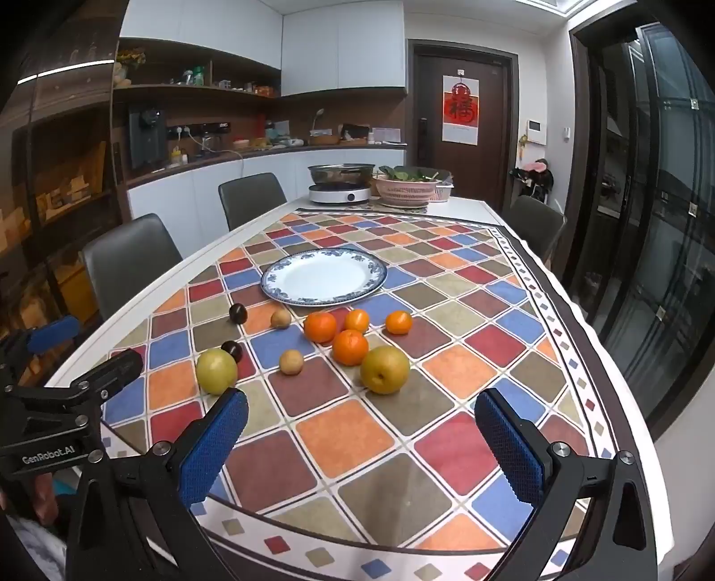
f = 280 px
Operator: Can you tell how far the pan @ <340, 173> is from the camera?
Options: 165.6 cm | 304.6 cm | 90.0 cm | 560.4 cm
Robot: 90.0 cm
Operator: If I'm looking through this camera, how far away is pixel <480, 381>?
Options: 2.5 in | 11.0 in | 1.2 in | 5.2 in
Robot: 11.0 in
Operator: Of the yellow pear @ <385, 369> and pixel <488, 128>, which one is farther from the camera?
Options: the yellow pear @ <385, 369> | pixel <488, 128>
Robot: pixel <488, 128>
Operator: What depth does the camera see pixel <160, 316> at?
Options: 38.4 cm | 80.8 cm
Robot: 38.4 cm
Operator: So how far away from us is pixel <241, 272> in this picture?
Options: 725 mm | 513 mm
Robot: 513 mm
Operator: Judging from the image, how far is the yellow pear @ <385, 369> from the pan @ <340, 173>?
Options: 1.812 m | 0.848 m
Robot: 0.848 m
